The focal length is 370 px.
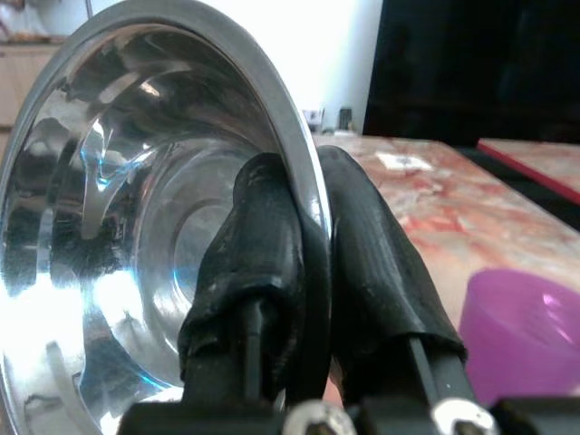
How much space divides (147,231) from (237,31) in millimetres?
99

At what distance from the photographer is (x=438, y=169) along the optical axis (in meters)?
0.731

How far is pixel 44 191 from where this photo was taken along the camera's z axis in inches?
5.55

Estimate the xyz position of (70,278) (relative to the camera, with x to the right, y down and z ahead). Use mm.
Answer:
(-87, 26, 147)

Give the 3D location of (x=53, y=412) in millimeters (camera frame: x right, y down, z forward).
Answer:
(-83, 71, 131)

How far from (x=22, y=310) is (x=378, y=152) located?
2.543 ft

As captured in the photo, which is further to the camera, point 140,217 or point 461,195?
point 461,195

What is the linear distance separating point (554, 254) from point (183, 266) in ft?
1.506

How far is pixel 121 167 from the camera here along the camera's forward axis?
0.144 m

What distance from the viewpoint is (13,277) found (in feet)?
0.462

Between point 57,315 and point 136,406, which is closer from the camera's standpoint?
point 136,406

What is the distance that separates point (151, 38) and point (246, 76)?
0.044 m

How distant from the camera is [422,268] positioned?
62 mm

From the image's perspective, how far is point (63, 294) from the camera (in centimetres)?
14.6

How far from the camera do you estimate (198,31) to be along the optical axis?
78mm

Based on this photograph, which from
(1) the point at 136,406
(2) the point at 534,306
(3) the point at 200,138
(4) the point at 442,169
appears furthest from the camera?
(4) the point at 442,169

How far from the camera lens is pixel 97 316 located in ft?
0.483

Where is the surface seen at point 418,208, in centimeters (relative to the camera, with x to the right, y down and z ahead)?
(19.3, -0.8, 54.1)

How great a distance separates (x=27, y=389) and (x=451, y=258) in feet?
1.302

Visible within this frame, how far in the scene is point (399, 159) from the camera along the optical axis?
31.07 inches

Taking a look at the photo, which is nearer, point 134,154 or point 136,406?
point 136,406

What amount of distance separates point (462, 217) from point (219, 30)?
20.43 inches

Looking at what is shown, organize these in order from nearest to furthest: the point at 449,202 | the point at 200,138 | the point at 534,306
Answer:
the point at 200,138 < the point at 534,306 < the point at 449,202
